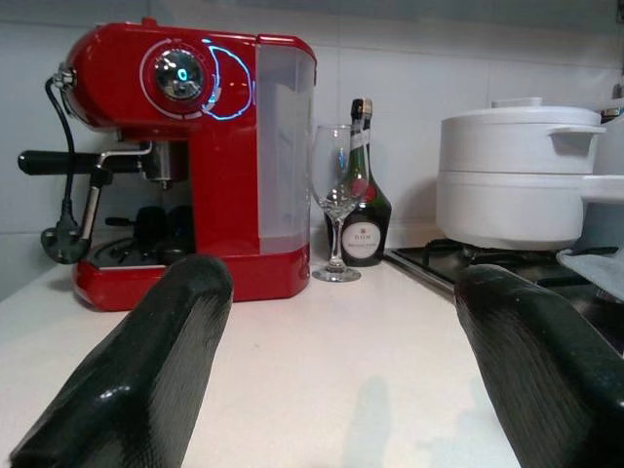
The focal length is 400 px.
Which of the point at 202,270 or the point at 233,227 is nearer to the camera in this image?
the point at 202,270

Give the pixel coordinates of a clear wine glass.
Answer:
(333, 200)

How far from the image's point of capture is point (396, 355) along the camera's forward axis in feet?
1.009

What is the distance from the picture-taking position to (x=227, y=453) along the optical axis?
0.664ft

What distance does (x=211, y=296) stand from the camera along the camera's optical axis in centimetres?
8.4

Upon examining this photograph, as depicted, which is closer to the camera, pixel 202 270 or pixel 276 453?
pixel 202 270

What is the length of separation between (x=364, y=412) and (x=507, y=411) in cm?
17.3

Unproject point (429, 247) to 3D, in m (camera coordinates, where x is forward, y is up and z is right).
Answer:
(0.560, -0.020, 0.162)

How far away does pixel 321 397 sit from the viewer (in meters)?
0.252

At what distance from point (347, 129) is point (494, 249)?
24.4 cm

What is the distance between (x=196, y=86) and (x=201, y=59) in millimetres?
25

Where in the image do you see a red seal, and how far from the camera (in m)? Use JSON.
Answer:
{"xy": [369, 193], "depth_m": 0.573}

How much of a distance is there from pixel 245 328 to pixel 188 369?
0.300 meters

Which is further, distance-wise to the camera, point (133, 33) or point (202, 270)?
point (133, 33)

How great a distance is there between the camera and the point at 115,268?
402mm

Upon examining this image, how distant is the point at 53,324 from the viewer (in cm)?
36.5

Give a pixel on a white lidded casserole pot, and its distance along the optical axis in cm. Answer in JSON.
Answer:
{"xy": [517, 175], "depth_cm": 46.7}

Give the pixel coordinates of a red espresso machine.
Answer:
[186,157]

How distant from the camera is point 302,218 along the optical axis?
46.2cm

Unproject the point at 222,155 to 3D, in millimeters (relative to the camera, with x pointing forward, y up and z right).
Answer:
(399, 78, -92)

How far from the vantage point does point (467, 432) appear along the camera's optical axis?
21.9cm
